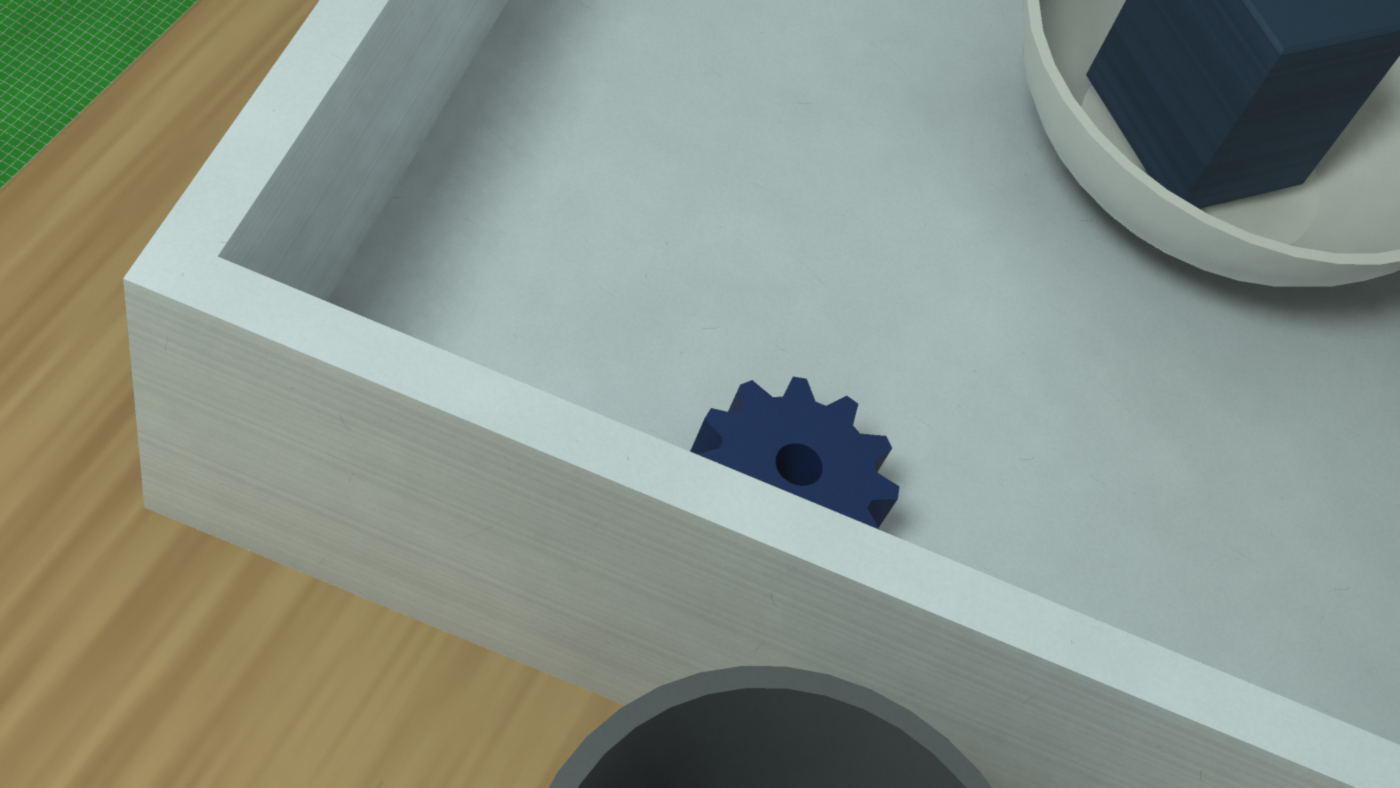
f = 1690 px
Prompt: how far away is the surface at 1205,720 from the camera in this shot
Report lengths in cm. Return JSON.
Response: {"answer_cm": 26.5}

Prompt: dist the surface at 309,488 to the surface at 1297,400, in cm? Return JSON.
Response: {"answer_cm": 23.7}

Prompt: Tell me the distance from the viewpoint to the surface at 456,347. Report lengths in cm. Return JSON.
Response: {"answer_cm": 35.7}

